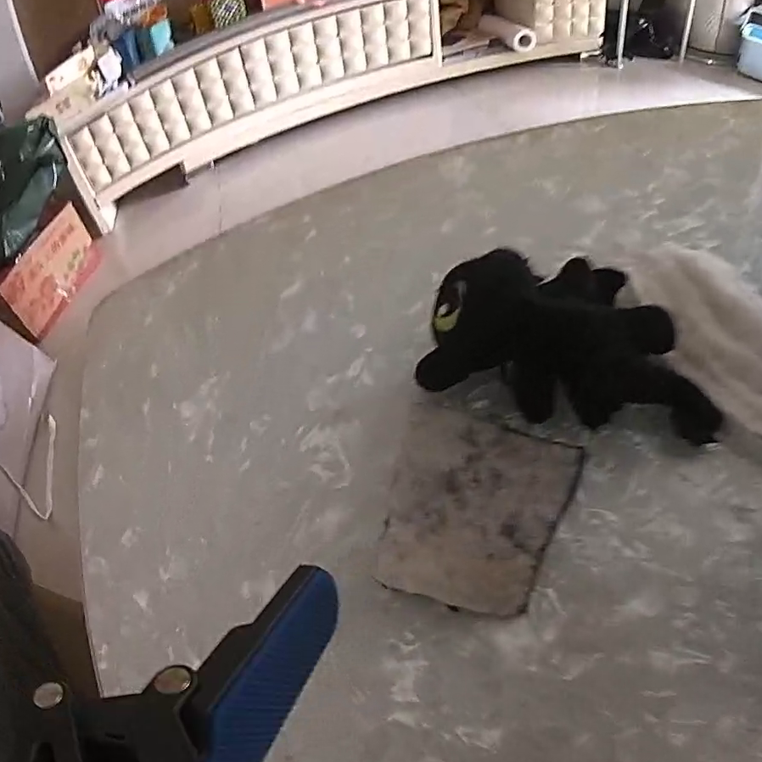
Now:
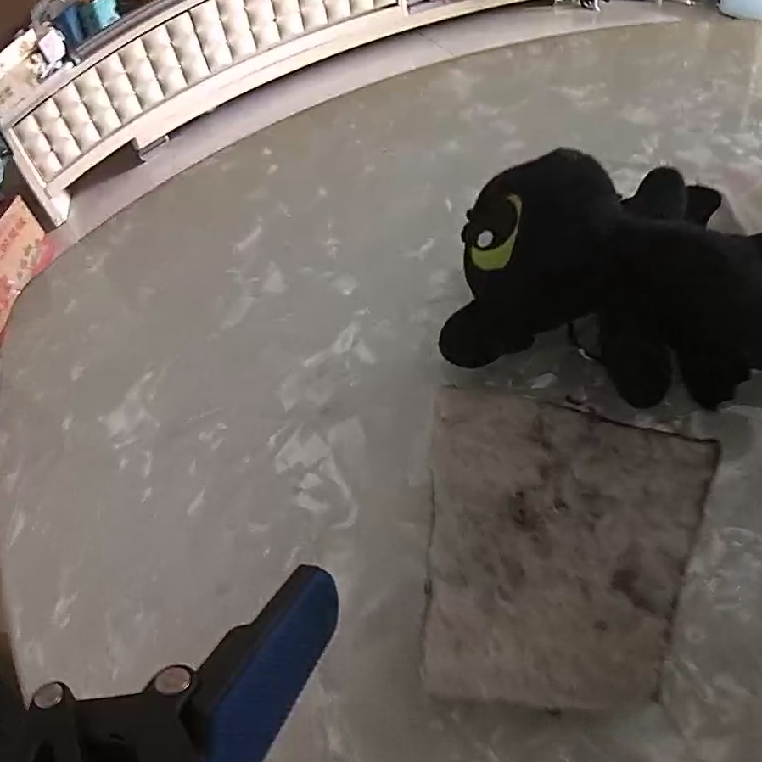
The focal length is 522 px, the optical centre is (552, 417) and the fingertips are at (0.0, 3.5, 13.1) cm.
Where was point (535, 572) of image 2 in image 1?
[453, 519]
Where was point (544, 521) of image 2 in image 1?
[464, 489]
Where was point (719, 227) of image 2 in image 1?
[621, 299]
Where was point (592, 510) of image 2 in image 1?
[496, 485]
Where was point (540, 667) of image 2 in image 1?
[448, 576]
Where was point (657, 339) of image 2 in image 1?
[550, 380]
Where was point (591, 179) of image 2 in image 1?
[516, 272]
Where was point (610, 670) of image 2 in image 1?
[492, 585]
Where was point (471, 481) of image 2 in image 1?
[422, 461]
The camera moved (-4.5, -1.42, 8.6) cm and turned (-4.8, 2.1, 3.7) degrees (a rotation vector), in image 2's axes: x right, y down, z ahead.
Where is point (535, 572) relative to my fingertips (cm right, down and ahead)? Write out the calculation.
In image 1: (453, 519)
Lens distortion: small
Corrected for the turn = (453, 519) rotated by (4.8, -2.1, -3.7) degrees = (440, 482)
Disparity in x = 440 - 535 = -95 px
Pixels from centre = 440 - 552 = -112 px
Depth = (focal length · move right - pixels from centre · move ahead) / disparity = (522 · (-4.5) - (-112) · 8.6) / (-95) = (-2349 - (-963.2)) / (-95) = -1385.8 / (-95) = 14.6 cm
Right of the camera ≈ -0.5 cm
Down from the camera ≈ 4.5 cm
Offset = (right, down, depth) - fingertips = (-0.5, 4.5, 14.6) - (0.0, 3.5, 13.1) = (-0.5, 1.0, 1.5) cm
Would closing now pinch that exact spot? maybe
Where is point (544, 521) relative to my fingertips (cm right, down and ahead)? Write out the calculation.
In image 1: (464, 489)
Lens distortion: small
Corrected for the turn = (464, 489) rotated by (4.8, -2.1, -3.7) degrees = (448, 451)
Disparity in x = 448 - 544 = -96 px
Pixels from centre = 448 - 552 = -104 px
Depth = (focal length · move right - pixels from centre · move ahead) / disparity = (522 · (-4.5) - (-104) · 8.6) / (-96) = (-2349 - (-894.4)) / (-96) = -1454.6 / (-96) = 15.2 cm
Right of the camera = (x - centre x) · depth / focal length = (544 - 552) · 15.2 / 522 = -0.2 cm
Down from the camera = (y - centre y) · depth / focal length = (521 - 417) · 15.2 / 522 = 3.0 cm
Offset = (right, down, depth) - fingertips = (-0.2, 3.0, 15.2) - (0.0, 3.5, 13.1) = (-0.2, -0.5, 2.1) cm
Would closing now pinch that exact spot? no
